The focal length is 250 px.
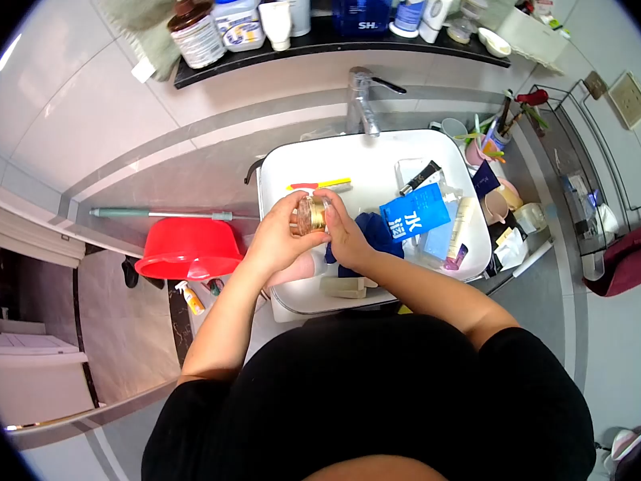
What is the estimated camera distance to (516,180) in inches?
23.97

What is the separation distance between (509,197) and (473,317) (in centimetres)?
54.9

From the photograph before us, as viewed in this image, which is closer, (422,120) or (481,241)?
(481,241)

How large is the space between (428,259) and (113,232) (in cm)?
123.2

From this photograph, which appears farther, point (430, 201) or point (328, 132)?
point (328, 132)

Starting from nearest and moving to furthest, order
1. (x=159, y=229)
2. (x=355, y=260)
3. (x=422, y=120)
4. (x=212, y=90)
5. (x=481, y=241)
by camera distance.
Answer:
(x=355, y=260), (x=212, y=90), (x=481, y=241), (x=422, y=120), (x=159, y=229)

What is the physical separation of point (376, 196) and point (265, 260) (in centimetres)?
38.3

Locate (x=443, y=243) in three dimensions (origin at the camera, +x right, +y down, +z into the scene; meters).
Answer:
(0.275, 0.006, 0.509)

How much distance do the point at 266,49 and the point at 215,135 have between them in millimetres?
336

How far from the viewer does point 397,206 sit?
56.1cm

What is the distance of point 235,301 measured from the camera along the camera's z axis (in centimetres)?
31.6

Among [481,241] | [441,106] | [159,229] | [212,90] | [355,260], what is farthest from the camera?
[159,229]

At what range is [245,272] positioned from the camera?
1.059 ft

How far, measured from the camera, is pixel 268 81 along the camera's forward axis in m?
0.42

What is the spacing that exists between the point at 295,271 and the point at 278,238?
16.5 centimetres

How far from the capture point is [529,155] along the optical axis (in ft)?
1.65

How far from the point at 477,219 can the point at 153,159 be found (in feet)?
2.81

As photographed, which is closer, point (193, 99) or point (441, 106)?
point (193, 99)

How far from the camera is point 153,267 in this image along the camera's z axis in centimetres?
107.8

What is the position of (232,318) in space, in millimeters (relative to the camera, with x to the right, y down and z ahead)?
(-120, 106, 311)

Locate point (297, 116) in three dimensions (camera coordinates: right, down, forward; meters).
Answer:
(-0.058, -0.299, 0.546)

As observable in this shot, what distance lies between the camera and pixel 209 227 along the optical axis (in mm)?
1008

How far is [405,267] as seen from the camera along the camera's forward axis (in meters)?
0.35
